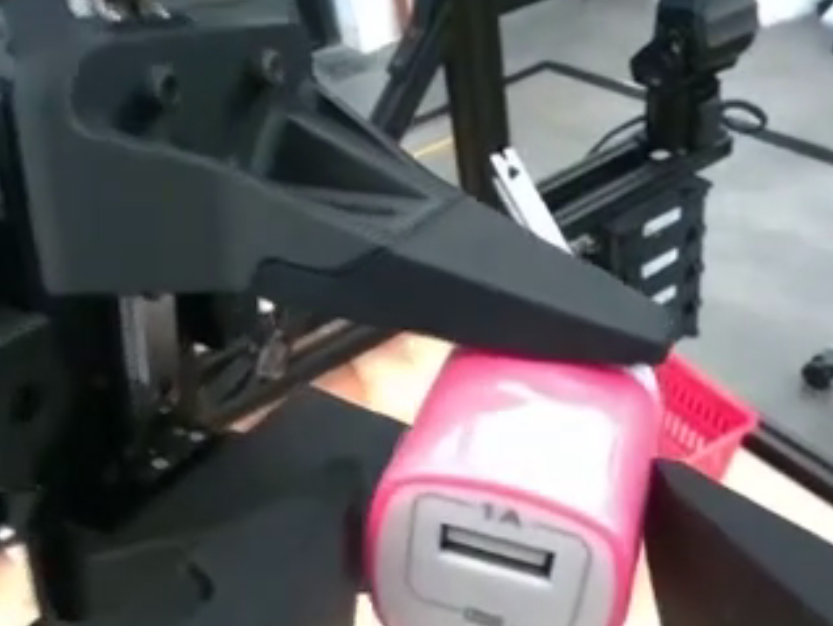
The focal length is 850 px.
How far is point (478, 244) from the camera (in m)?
0.113
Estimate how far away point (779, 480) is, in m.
0.521
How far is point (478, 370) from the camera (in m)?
0.110
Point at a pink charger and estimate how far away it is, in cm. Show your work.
Location: (509, 498)
Opposite edges: (378, 488), (639, 534)
Span in pixels = √((639 - 378)² + (534 - 488)²) = 265 px
True span ≈ 3.0 cm
Depth = focal length · true span / span in pixels = 850 · 3.0 / 265 = 9.6 cm
